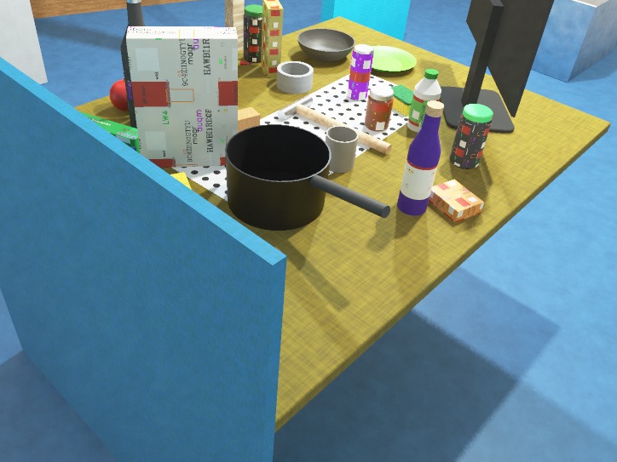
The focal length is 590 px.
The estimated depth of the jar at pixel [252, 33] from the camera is 5 feet.
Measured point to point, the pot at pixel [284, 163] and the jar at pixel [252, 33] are 2 feet apart.
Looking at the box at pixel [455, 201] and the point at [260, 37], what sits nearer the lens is the box at pixel [455, 201].
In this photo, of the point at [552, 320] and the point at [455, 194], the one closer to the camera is the point at [455, 194].
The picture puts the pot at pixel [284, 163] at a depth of 4 feet.
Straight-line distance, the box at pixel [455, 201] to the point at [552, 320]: 3 feet.
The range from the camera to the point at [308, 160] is 4 feet.
